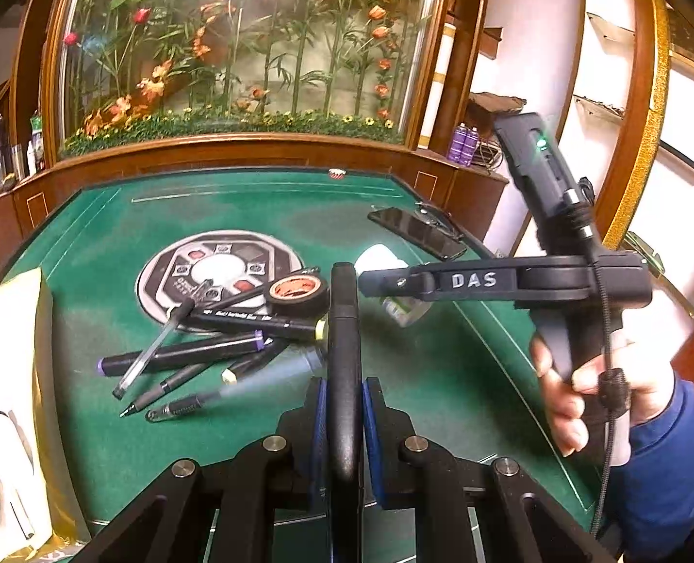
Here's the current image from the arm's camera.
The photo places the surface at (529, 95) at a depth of 1.240 m.
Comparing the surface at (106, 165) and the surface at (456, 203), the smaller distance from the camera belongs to the surface at (106, 165).
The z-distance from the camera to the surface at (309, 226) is 0.444 m.
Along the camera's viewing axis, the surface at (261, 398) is 0.205 m out.
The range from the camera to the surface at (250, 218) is 0.439 m.
